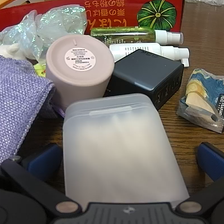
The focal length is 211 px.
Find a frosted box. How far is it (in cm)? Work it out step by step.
Location: (118, 146)
Edge pixels: (63, 155), (172, 149)
Size in the image = √((172 - 63)² + (155 - 149)²) = 109 px
Real size ≈ 5.6 cm
Depth = focal length × real size / size in the image = 211 × 5.6 / 109 = 10.8 cm
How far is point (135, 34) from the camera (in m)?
0.275
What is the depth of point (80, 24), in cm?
25.1
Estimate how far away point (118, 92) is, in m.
0.193
